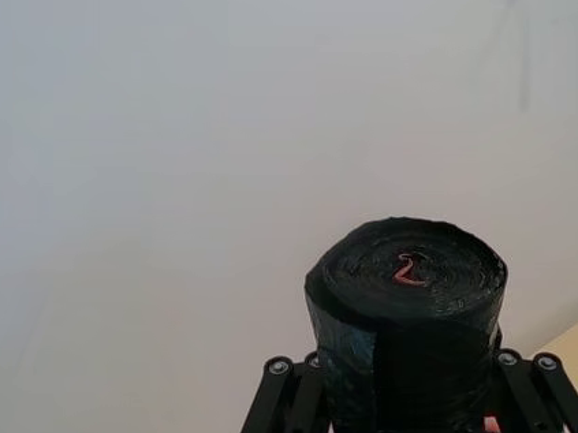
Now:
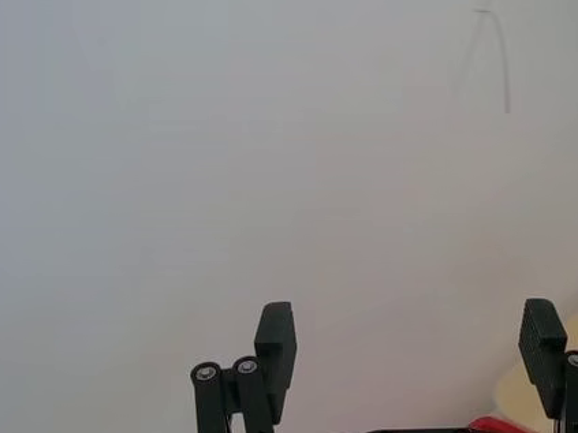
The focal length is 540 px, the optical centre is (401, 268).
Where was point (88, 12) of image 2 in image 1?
out of view
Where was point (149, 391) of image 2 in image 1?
[195, 291]
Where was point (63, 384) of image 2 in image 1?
[111, 263]
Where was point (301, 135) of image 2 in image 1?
[387, 52]
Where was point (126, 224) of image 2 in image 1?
[200, 105]
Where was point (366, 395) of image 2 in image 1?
hidden
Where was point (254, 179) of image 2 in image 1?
[334, 88]
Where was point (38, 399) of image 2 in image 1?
[85, 274]
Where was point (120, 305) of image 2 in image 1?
[181, 191]
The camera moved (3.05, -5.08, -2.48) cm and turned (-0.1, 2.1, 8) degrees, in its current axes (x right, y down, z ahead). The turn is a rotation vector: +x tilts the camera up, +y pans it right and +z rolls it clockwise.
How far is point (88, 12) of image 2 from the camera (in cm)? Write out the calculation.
Match in image 1: out of view, so can't triangulate
Depth by eye ≈ 29.9 cm
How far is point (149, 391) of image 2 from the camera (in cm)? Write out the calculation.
Match in image 1: (195, 291)
Lens distortion: small
Without the rotation = (195, 291) rotated by (0.1, -2.1, -8) degrees = (177, 321)
Disparity in y = 321 - 391 = -70 px
Pixels from centre = 321 - 268 = 53 px
Depth = (focal length · move down - pixels from centre · move ahead) / disparity = (540 · (-5.08) - 53 · (-2.48)) / (-70) = (-2743.2 - (-131.44)) / (-70) = -2611.76 / (-70) = 37.3 cm
